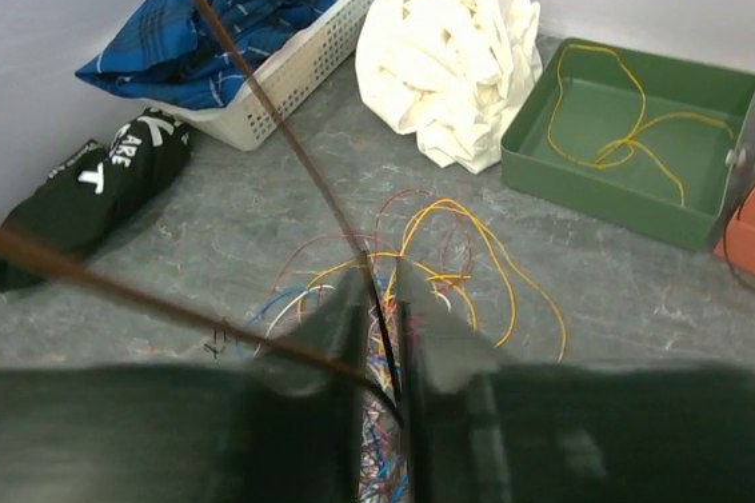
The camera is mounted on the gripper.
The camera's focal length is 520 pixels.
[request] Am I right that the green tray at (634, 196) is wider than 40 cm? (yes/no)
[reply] No.
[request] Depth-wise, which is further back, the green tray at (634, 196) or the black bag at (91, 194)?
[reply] Of the green tray at (634, 196) and the black bag at (91, 194), the one with the larger depth is the black bag.
